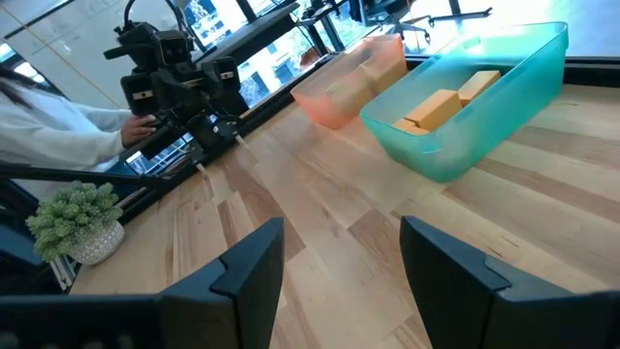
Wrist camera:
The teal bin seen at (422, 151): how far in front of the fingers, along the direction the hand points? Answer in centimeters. Roughly 18.8 cm.
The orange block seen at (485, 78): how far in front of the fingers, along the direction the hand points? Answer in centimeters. Roughly 31.0 cm.
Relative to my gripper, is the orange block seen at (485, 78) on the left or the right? Right.
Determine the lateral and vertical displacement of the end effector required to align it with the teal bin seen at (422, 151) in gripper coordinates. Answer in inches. Right: 3.5 in, down: 1.1 in.
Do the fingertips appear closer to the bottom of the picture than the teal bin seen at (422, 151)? Yes.
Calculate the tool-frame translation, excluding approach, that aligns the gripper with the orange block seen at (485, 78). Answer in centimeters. Right: 19.9 cm, up: 3.2 cm.
